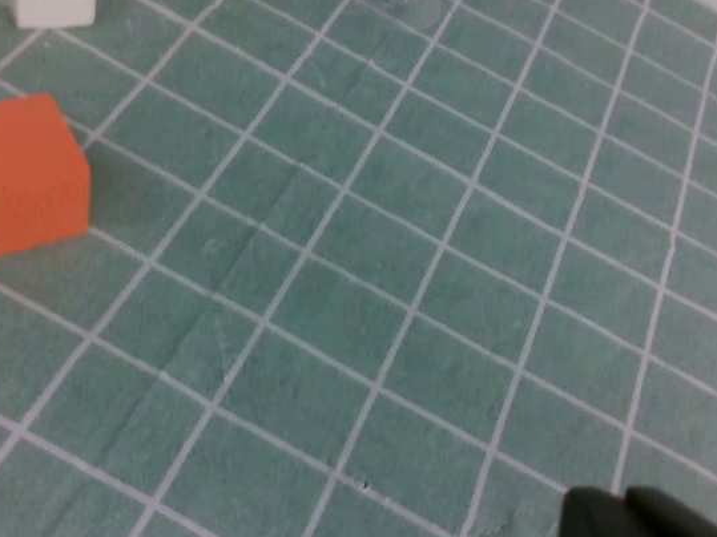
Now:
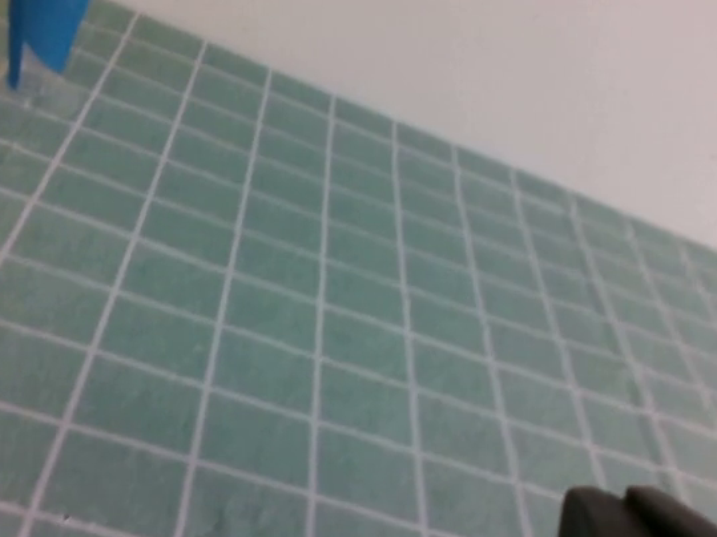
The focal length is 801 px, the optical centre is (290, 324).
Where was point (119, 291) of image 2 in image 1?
[447, 246]
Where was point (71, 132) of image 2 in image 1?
[427, 49]
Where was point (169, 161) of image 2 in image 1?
[523, 91]
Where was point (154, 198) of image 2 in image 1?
[500, 137]
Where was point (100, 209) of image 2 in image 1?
[442, 146]
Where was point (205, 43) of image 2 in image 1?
out of view
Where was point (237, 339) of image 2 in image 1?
[560, 319]
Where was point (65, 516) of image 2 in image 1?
[365, 484]
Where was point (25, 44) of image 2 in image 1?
out of view
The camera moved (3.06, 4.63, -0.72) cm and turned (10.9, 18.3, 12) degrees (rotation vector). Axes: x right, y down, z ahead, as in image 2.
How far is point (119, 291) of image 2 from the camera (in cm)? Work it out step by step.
Match in image 1: (447, 246)
Lens distortion: small
With the camera's turn undone = (447, 246) rotated by (-10.9, -18.3, -12) degrees = (186, 395)
Shift in y = 395 - 291 = 104 px
Pixels from centre = 395 - 324 = 71 px
Depth = (focal length · move down - pixels from centre · move ahead) / shift = (801 · 4.63 - 71 · (-0.72)) / 104 = (3708.63 - (-51.12)) / 104 = 3759.75 / 104 = 36.2 cm
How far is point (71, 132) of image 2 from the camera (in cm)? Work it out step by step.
Match in image 1: (427, 49)
Lens distortion: small
With the camera's turn undone = (427, 49) rotated by (-10.9, -18.3, -12) degrees = (127, 215)
Shift in y = 215 - 132 = 83 px
Pixels from centre = 215 - 324 = -109 px
Depth = (focal length · move down - pixels from centre · move ahead) / shift = (801 · 4.63 - (-109) · (-0.72)) / 83 = (3708.63 - 78.48) / 83 = 3630.15 / 83 = 43.7 cm
